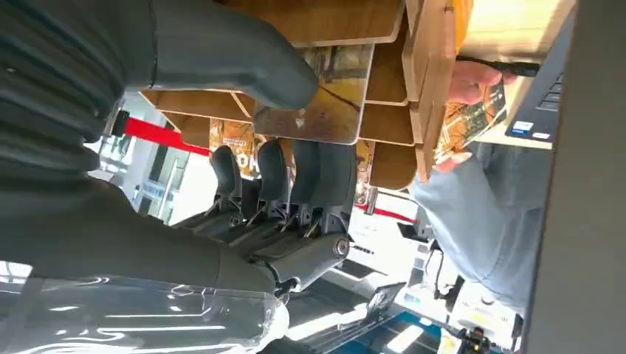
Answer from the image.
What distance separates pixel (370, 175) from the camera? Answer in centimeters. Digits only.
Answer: 19.9
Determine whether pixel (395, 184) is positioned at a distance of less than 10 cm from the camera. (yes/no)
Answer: No
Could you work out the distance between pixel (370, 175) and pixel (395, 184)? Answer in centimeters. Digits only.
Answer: 1.6
